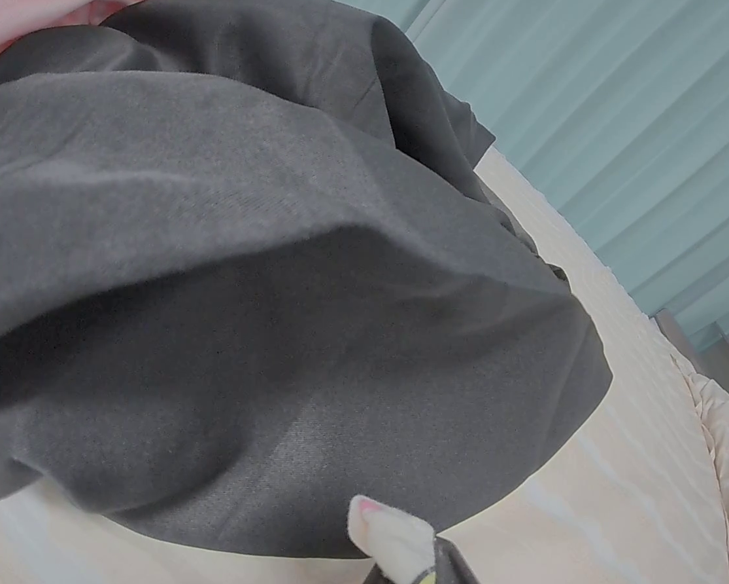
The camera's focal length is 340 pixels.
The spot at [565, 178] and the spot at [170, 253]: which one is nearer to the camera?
the spot at [170, 253]
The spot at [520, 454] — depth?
7.6 centimeters
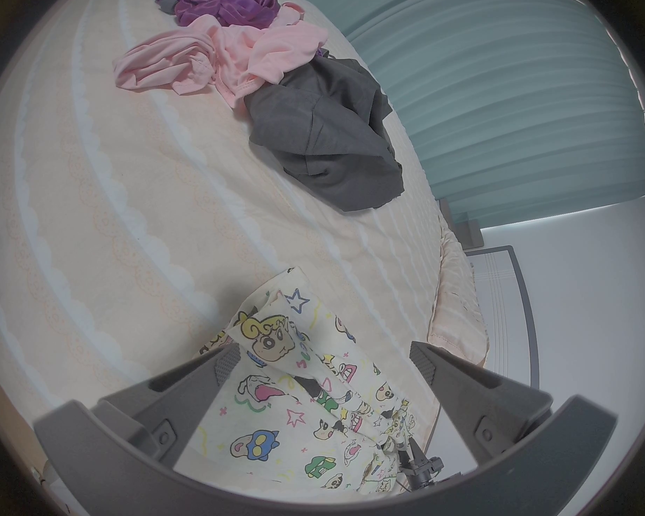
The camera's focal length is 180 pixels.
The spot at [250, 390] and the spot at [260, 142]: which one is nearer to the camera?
the spot at [250, 390]
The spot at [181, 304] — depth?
11.7 centimeters
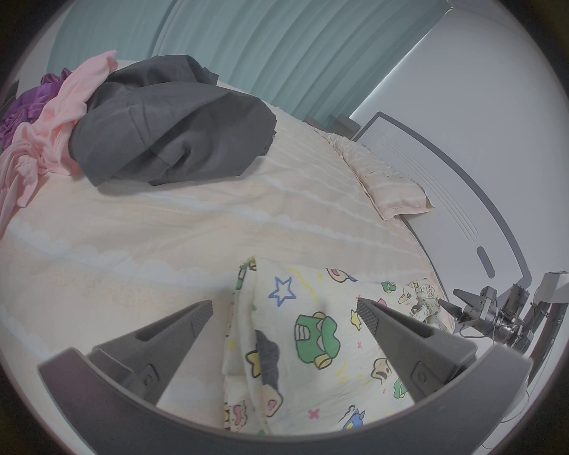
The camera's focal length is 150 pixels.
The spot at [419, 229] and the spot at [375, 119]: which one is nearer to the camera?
the spot at [419, 229]
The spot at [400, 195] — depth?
54.7 centimeters
